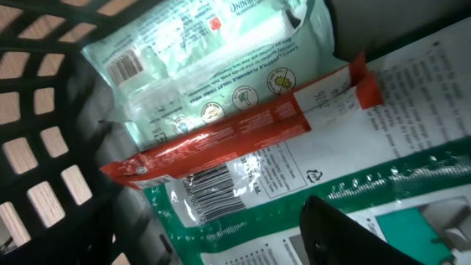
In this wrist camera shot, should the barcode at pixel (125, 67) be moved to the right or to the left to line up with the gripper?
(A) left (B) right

(B) right

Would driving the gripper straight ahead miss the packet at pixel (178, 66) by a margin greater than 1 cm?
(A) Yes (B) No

(A) Yes

